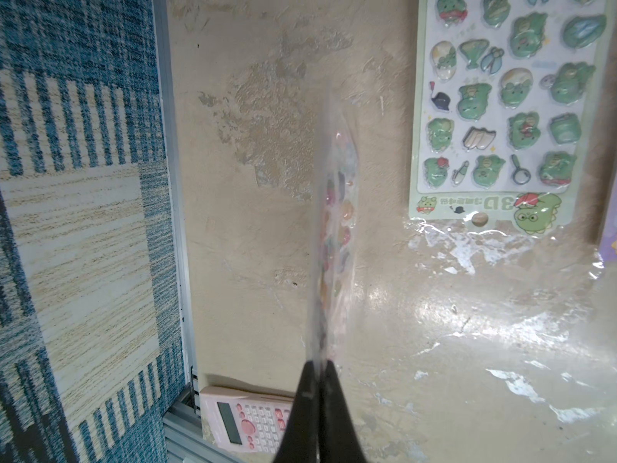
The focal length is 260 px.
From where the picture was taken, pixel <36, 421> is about 25.9 cm away.
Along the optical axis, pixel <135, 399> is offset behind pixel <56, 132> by 14.3 cm.
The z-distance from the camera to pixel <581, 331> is 17.4 cm.
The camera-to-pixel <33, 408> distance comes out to 25.4 cm.
